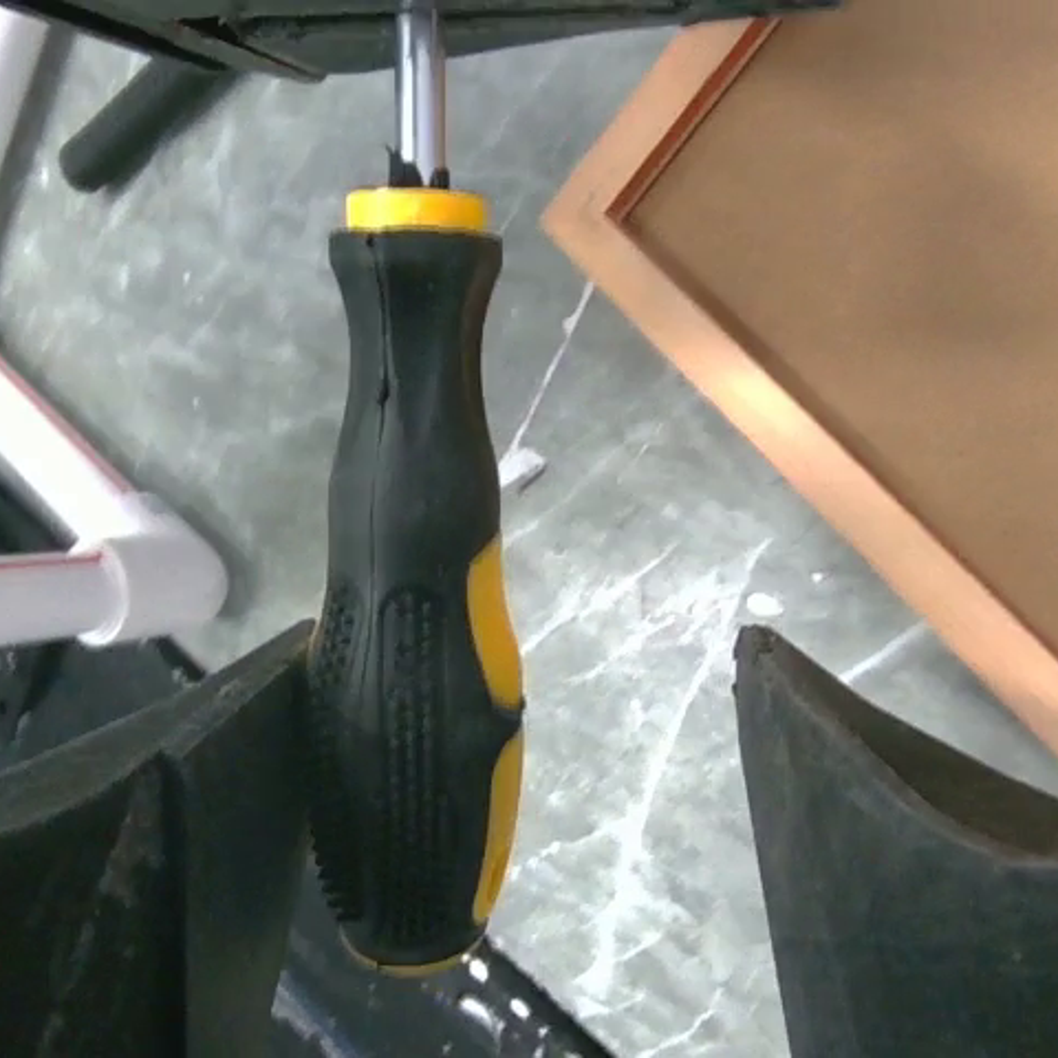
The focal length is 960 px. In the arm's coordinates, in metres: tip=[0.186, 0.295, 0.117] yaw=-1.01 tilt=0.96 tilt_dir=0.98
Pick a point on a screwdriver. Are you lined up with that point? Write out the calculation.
Screwdriver: pixel (419, 574)
Where the gripper would land if lowered vertically: (533, 644)
Gap right in the image ≈ 0.008 m (as if seen from straight overhead; perspective puts the point's pixel left of the landing spot)
Gap up in the image ≈ 0.014 m
Image right, in the arm's axes = (cos(yaw), sin(yaw)) = (cos(-1.01), sin(-1.01)) = (0.532, -0.847)
Image up, in the arm's axes = (-sin(yaw), cos(yaw)) = (0.847, 0.532)
Move = gap right · image right + gap up · image up = 0.008 · (0.532, -0.847) + 0.014 · (0.847, 0.532) = (0.016, 0.001) m
Target = tip + move = (0.186, 0.295) + (0.016, 0.001) = (0.202, 0.296) m
Distance to move = √(0.016² + 0.001²) = 0.016 m
Lined up (within 0.02 m)? 0.016 < 0.02, so yes
